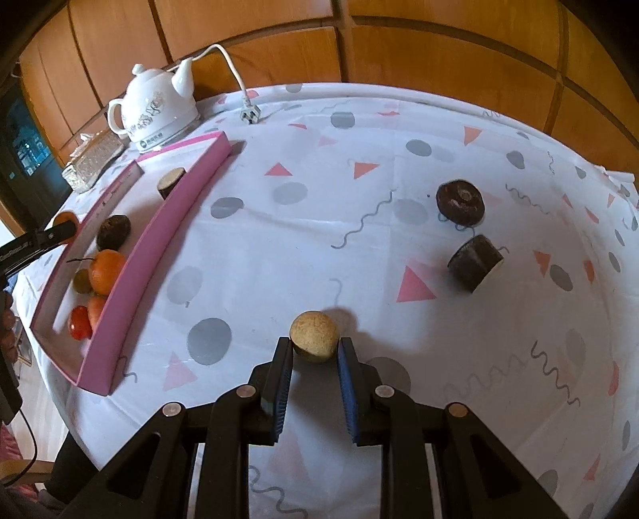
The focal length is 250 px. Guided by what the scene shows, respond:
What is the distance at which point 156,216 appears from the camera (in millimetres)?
167

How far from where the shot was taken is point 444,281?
14.6 centimetres

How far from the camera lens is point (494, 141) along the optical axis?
0.683ft

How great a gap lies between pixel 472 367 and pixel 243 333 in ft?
0.451

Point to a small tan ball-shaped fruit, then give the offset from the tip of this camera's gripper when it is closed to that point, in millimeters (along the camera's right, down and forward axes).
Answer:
(314,336), offset (-1, -9, -15)

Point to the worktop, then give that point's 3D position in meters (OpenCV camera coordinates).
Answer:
(280, 248), at (-0.024, -0.021, 0.173)

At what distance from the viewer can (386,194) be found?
0.644 ft

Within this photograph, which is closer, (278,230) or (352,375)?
(352,375)

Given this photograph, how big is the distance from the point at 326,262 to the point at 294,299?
0.033m

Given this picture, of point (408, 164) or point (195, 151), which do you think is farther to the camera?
point (195, 151)

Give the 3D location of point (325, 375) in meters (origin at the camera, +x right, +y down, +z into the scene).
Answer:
(0.006, 0.051, 0.123)

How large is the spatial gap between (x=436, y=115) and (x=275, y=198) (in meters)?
0.287

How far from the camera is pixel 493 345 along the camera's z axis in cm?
11.8

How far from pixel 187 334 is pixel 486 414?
188 millimetres

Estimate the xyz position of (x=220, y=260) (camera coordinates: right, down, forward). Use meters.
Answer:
(-0.069, -0.013, 0.172)

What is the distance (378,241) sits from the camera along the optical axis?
0.554 ft

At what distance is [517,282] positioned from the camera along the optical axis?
13.8 centimetres

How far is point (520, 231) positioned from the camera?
16.3cm

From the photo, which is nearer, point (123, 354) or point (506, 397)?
point (506, 397)
